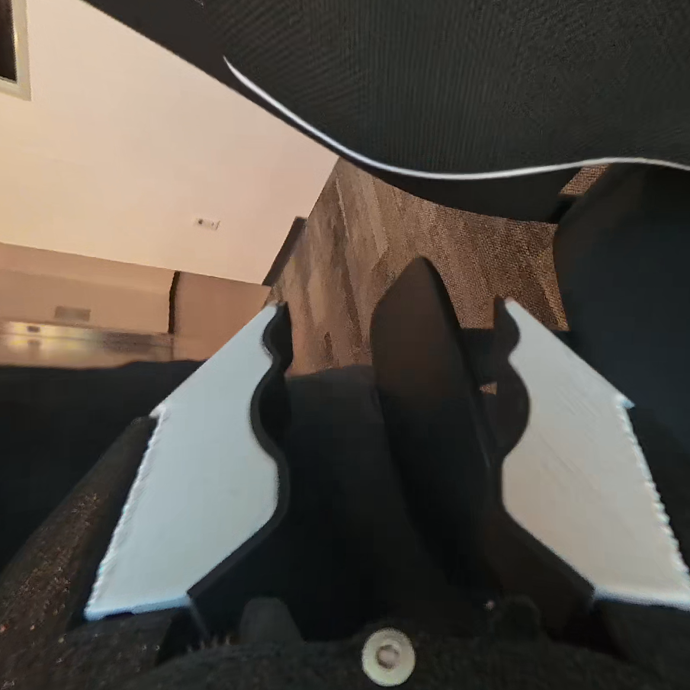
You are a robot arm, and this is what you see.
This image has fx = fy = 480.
the spot at (243,38) distance to camera: 0.24 m.
the pale wall at (120,152) distance from viewpoint: 2.09 m.
the spot at (465,71) depth estimate: 0.21 m.
the spot at (304,269) depth value: 2.51 m.
